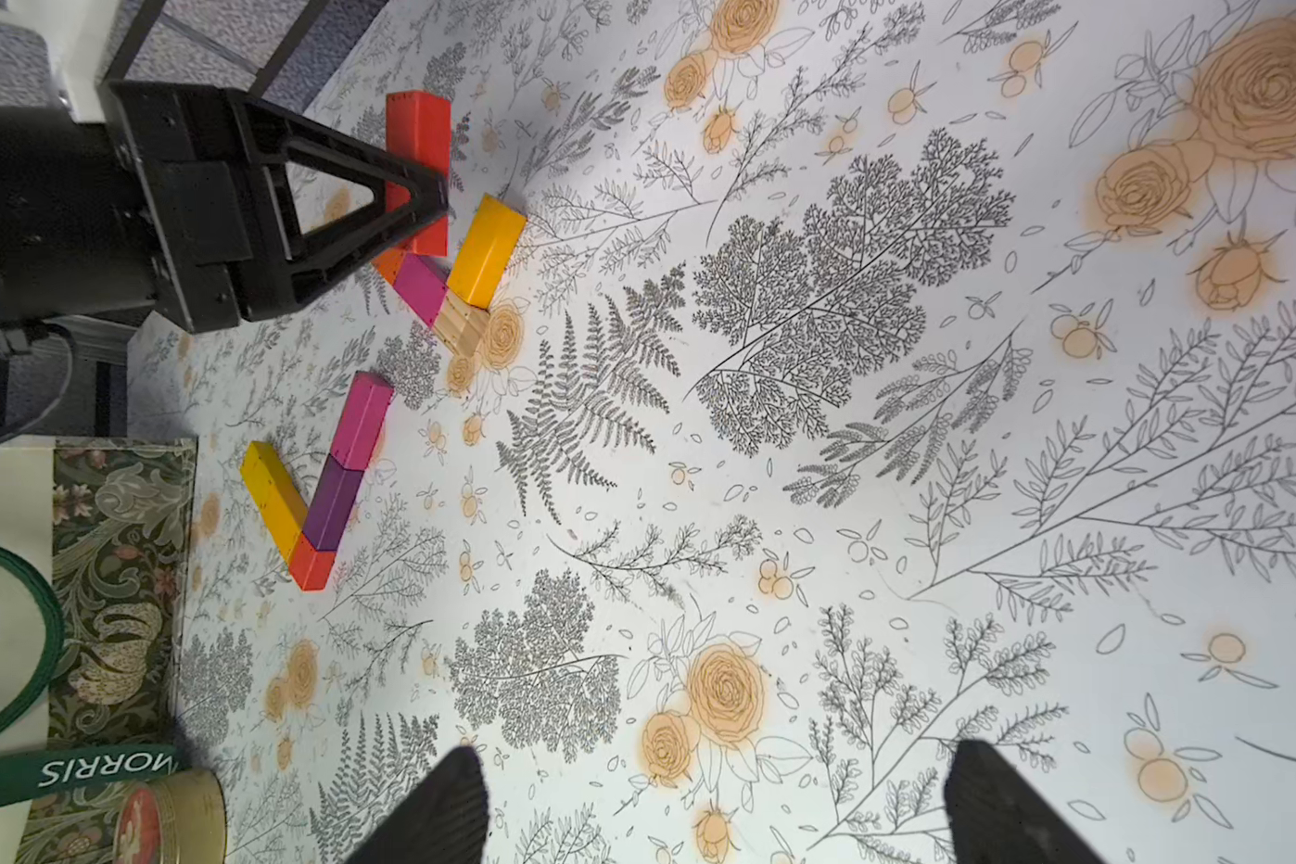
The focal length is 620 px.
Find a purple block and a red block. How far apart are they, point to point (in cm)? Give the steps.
Purple block: at (336, 494), depth ≈ 43.7 cm
Red block: at (311, 564), depth ≈ 44.2 cm
Offset across the image ≈ 5.1 cm
Depth offset = 44.2 − 43.7 = 0.5 cm
Total distance = √(offset across the image² + depth offset²) = √(5.1² + 0.5²) = 5.1 cm
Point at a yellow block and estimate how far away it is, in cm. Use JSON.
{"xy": [261, 471], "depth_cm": 49.6}
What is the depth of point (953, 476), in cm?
23.4
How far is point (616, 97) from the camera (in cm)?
35.3
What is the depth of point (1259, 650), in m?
0.183
